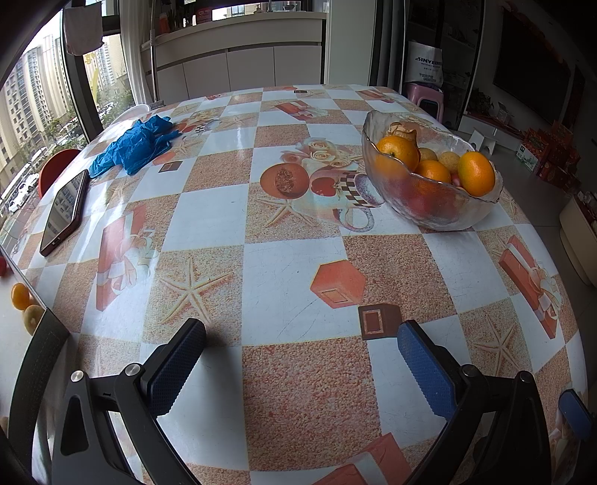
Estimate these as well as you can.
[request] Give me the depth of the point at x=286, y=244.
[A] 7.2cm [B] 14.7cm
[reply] [B]
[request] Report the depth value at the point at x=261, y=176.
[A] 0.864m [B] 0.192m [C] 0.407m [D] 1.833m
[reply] [B]
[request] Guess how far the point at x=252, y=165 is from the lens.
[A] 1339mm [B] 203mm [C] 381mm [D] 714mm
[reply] [B]
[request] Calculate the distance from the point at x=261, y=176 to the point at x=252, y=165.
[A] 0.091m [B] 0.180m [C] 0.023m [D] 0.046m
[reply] [C]
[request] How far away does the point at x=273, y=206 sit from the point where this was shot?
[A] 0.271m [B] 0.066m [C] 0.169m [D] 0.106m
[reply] [C]
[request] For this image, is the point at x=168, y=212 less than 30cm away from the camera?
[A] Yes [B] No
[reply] [A]
